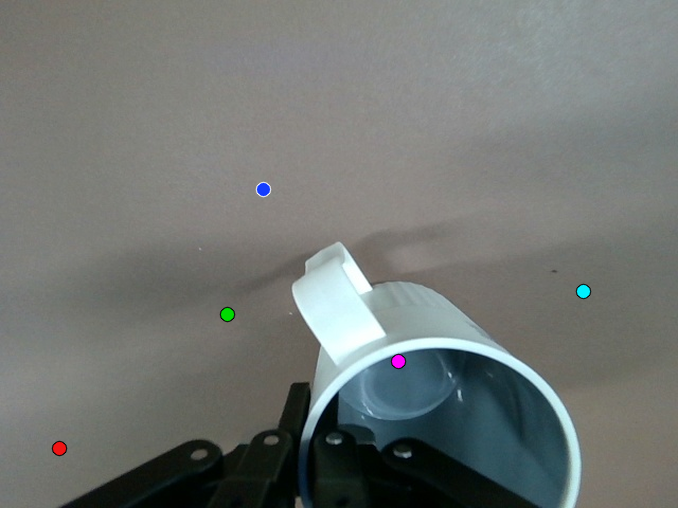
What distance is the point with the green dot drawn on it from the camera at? Somewhere near 23 centimeters.
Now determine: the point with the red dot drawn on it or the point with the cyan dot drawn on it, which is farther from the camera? The point with the red dot drawn on it lies farther out.
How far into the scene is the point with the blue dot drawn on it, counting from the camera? The camera is 21 centimeters from the point with the blue dot drawn on it.
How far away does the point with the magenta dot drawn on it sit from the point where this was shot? Looks like 21 centimeters.
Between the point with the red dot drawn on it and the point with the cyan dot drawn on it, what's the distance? Somewhere around 33 centimeters.
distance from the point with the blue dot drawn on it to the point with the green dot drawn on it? Approximately 7 centimeters.
